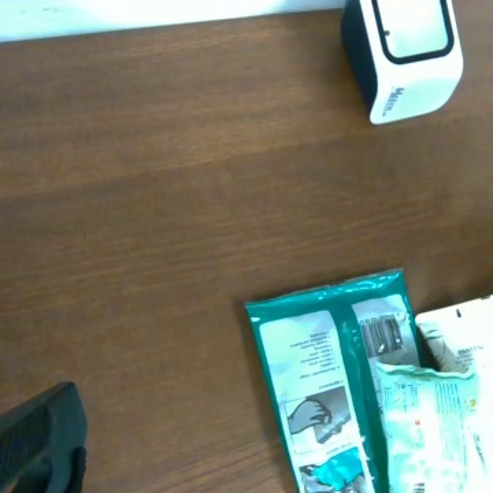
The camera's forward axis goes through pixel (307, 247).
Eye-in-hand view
Q: Please report the offset of the green-and-white plastic packet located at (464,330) from the fingertips as a signed x, y, z triple in millimetres along the camera axes x forward, y left, z up.
A: (280, -134, -36)
Q: Express the white scanner's location in a fingertip-centered frame whose axes match the camera (x forward, y left, z up). Units: millimetres.
A: (294, -84, 215)
Q: How is the barcode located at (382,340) positioned relative to the gripper's fingertips? Answer with x, y, z in millimetres, where the camera axes are x forward, y left, z up.
A: (279, -65, -44)
